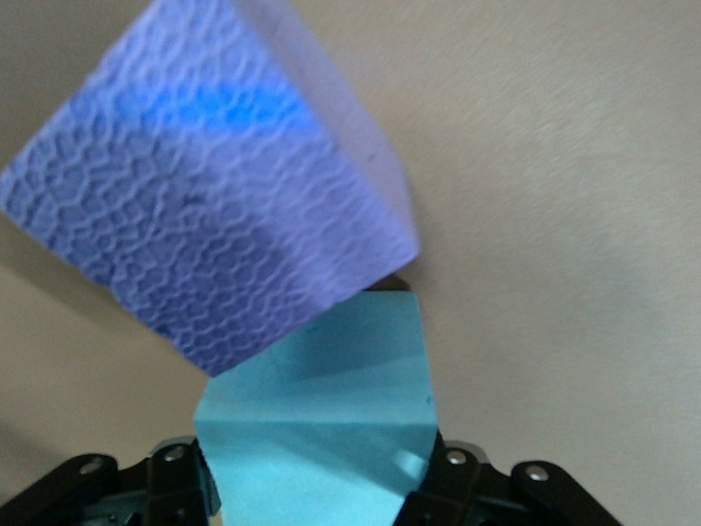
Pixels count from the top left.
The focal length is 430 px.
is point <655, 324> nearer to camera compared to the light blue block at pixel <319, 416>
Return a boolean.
False

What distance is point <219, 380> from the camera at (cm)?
Approx. 11.7 centimetres

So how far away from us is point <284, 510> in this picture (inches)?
Approx. 5.0 inches

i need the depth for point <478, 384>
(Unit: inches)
Approx. 7.0 inches

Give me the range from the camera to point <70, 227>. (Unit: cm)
Approx. 7.8 centimetres

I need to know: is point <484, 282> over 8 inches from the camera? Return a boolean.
False

